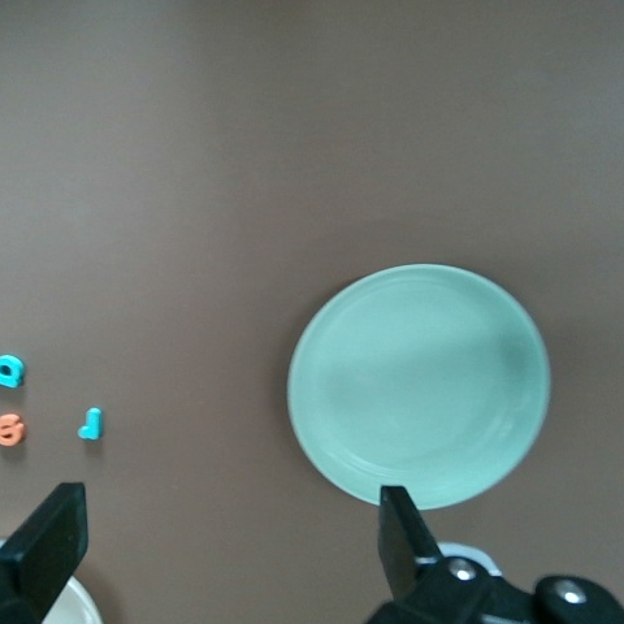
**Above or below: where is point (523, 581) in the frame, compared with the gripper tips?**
below

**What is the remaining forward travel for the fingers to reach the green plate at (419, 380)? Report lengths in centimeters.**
about 24.0 centimeters

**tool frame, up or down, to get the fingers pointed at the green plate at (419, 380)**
down

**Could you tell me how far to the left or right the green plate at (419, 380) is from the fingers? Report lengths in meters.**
right by 0.133 meters

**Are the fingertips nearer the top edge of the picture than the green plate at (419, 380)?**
no

